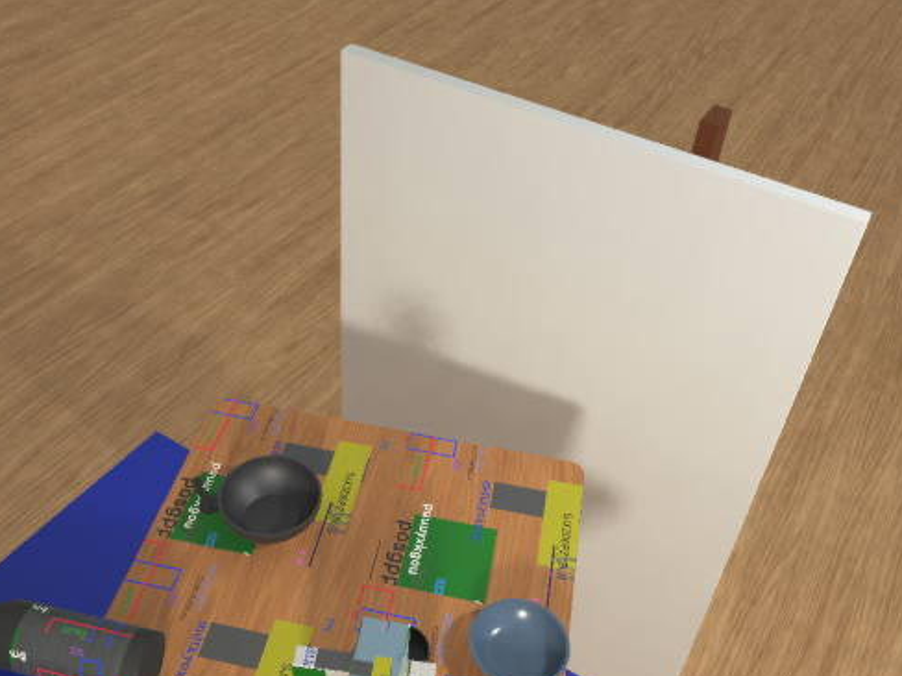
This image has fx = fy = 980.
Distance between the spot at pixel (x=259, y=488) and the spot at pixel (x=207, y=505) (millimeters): 51
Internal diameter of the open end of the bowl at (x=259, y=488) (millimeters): 92
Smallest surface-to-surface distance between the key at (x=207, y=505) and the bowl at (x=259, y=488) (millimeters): 16
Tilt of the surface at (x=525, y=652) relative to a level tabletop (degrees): 0
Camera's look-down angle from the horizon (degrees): 41
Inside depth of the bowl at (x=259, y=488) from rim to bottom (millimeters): 31
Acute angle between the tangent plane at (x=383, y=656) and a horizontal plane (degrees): 0
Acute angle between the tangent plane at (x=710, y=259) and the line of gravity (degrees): 0
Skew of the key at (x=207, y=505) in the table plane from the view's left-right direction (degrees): 49
